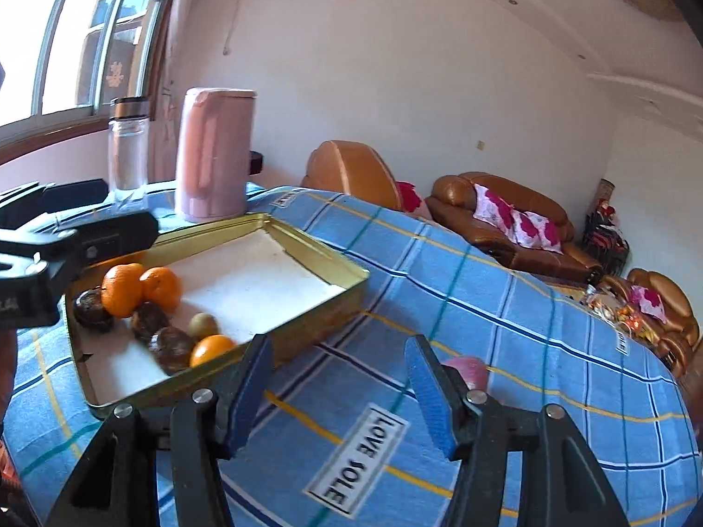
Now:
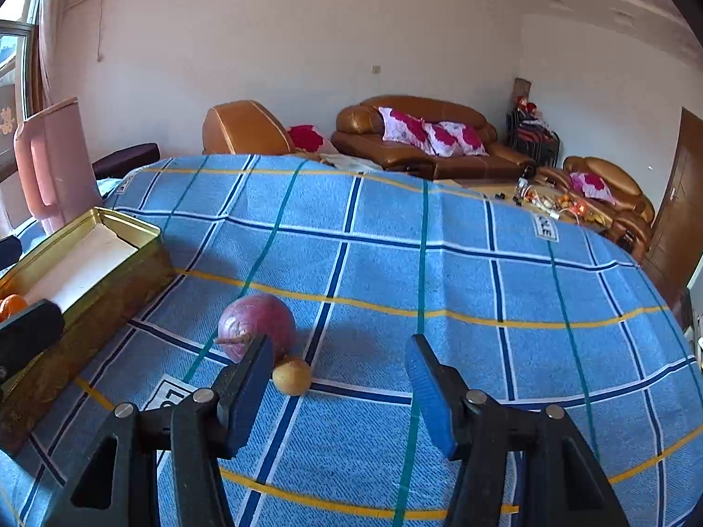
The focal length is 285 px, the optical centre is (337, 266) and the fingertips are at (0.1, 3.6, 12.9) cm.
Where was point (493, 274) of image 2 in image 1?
[586, 372]
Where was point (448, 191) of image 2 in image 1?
[566, 301]
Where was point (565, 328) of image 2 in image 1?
[621, 418]
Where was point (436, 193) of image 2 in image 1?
[559, 301]
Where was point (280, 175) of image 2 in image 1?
[452, 253]
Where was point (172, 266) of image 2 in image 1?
[360, 306]
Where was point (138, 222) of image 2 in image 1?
[333, 253]
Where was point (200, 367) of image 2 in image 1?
[404, 402]
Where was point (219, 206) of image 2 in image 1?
[395, 261]
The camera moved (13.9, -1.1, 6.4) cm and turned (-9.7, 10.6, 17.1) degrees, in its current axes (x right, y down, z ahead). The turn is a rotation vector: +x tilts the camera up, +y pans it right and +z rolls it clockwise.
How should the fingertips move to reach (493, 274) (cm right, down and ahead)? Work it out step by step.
In image 1: (586, 372)
Lens distortion: too large to triangulate
Depth by eye ≈ 24.7 cm
Right of the camera ≈ 15.2 cm
Down from the camera ≈ 0.8 cm
Offset = (right, down, depth) - fingertips = (15.2, 0.8, 24.7) - (0.1, 3.6, 12.9) = (15.1, -2.8, 11.8) cm
Would the fingertips close on that exact spot? no
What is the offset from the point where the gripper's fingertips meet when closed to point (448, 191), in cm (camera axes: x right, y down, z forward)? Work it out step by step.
In image 1: (566, 301)
Lens distortion: too large to triangulate
Depth by eye ≈ 30.2 cm
Right of the camera ≈ 12.7 cm
Down from the camera ≈ -8.6 cm
Offset = (right, down, depth) - fingertips = (12.7, -8.6, 30.2) - (0.1, 3.6, 12.9) = (12.6, -12.2, 17.3) cm
Would the fingertips close on that exact spot? no
